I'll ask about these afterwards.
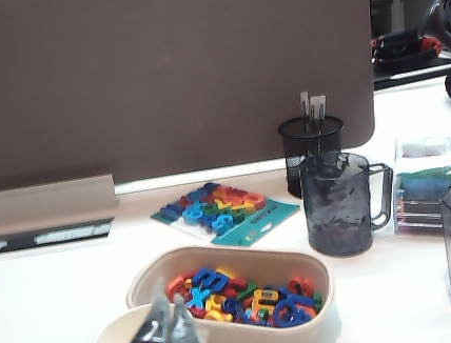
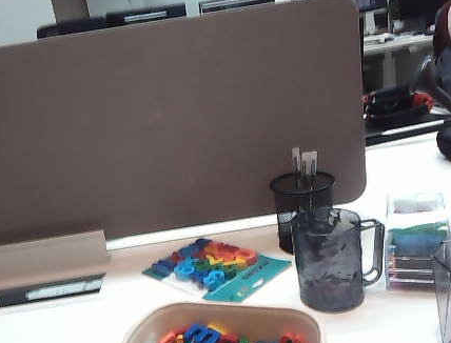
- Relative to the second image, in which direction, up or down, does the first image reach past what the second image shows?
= down
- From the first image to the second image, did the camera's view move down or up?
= up
